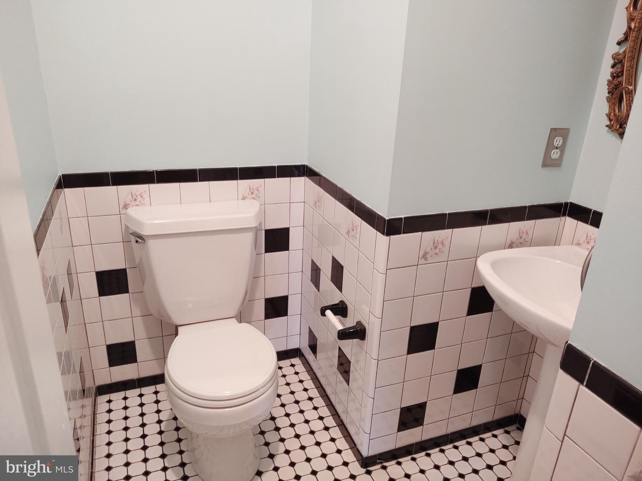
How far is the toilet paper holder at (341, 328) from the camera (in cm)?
171.8
